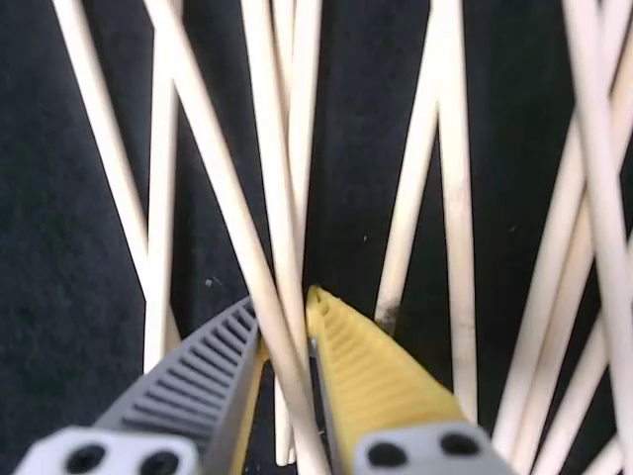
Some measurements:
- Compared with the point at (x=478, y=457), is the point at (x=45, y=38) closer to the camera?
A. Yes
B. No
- B
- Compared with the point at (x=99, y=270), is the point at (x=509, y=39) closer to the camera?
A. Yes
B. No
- A
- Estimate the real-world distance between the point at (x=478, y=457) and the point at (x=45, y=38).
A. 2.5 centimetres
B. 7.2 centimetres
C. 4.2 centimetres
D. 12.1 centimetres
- D
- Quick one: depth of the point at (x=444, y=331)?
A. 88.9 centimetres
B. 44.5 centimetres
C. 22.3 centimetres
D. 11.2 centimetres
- D
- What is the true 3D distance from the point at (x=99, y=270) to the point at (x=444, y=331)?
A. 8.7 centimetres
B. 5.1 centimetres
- A
